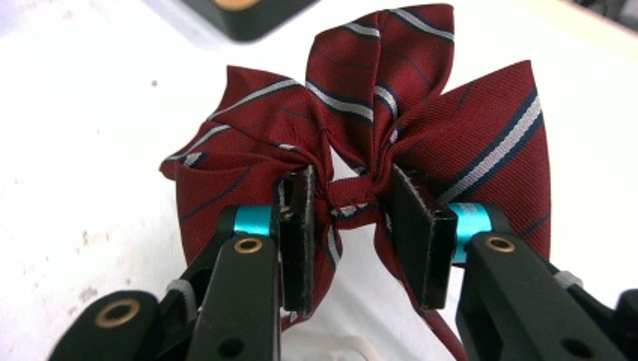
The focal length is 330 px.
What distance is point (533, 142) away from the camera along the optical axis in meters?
0.086

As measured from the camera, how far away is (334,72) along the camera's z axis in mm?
118

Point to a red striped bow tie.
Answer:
[391,121]

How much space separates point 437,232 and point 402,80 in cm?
5.6

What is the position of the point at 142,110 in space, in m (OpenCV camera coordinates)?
(-0.122, -0.048, 0.225)

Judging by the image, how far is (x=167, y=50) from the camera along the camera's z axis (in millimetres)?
252

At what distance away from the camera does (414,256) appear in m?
0.082

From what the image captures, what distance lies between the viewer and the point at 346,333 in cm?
15.5

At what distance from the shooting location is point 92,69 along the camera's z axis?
24.7 centimetres

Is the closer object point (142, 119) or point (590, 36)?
point (142, 119)

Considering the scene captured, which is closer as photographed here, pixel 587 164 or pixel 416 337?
pixel 416 337

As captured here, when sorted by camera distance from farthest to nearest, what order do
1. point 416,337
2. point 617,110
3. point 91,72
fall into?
point 91,72
point 617,110
point 416,337

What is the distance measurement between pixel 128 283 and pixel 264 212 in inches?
5.21

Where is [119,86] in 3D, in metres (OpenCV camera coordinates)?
(-0.145, -0.068, 0.237)

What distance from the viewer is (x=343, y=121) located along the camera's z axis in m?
0.112

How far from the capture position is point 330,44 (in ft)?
0.411

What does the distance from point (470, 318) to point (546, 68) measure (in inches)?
8.78

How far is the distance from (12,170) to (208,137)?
17.9 cm
